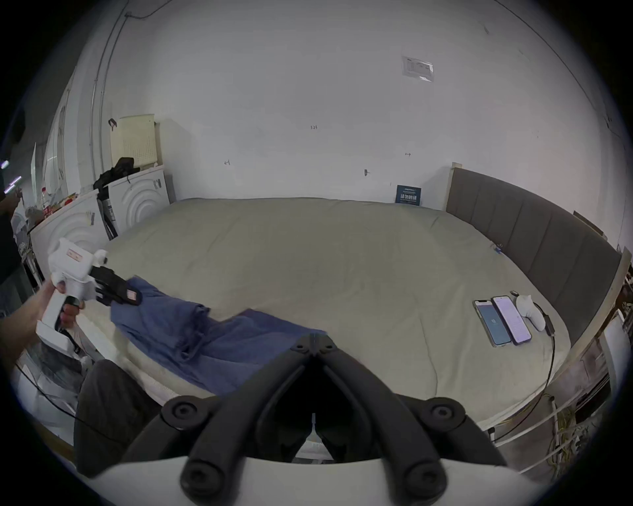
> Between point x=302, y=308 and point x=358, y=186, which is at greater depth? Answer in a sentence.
That's point x=358, y=186.
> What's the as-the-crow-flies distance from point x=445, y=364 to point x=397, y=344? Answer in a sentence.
The distance is about 10.5 centimeters.
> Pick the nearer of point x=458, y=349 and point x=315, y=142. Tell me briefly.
Point x=458, y=349, by the look of it.
